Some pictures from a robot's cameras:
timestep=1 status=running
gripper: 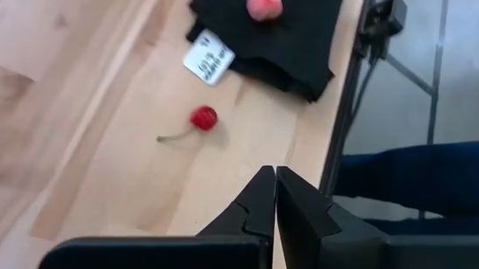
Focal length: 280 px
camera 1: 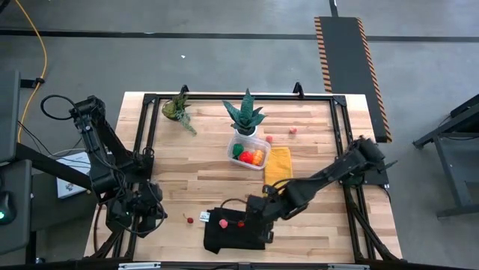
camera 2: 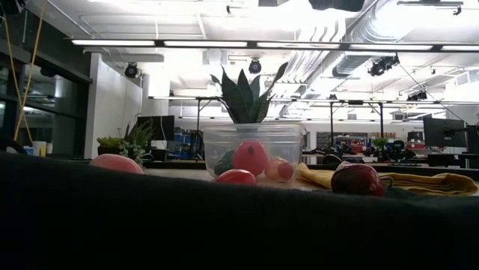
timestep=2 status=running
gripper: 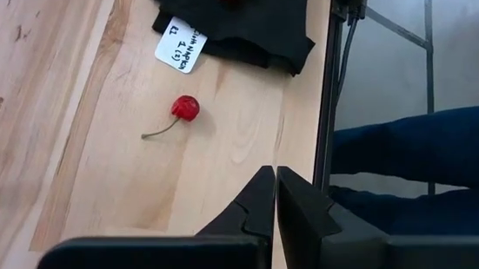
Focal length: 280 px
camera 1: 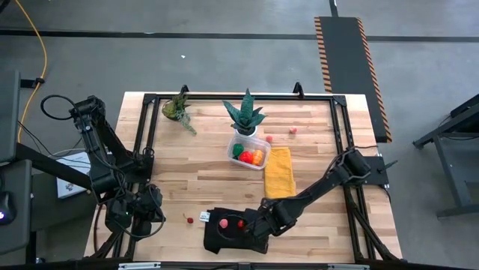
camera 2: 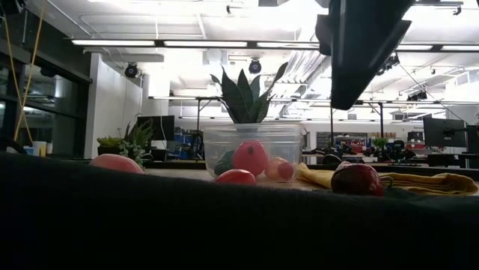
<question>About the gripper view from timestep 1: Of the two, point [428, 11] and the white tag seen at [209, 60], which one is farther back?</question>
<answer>point [428, 11]</answer>
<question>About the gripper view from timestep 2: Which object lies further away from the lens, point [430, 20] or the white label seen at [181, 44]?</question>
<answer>point [430, 20]</answer>
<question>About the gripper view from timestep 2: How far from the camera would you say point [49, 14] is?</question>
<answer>0.228 m</answer>
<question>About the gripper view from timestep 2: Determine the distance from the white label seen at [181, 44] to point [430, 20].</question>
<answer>2.389 m</answer>
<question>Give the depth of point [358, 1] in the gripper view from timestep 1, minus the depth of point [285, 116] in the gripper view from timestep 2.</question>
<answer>0.079 m</answer>
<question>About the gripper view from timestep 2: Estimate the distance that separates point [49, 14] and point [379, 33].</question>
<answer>1.891 m</answer>
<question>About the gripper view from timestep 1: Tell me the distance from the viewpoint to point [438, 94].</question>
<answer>1.992 m</answer>
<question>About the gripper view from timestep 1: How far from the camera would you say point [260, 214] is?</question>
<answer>0.067 m</answer>
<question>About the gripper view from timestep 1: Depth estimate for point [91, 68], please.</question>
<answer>0.229 m</answer>
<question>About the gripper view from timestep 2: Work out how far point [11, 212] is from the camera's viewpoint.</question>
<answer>0.201 m</answer>
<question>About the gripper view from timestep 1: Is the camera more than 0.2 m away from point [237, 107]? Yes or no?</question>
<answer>yes</answer>
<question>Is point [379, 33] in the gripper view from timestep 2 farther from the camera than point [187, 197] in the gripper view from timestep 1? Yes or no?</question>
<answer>yes</answer>
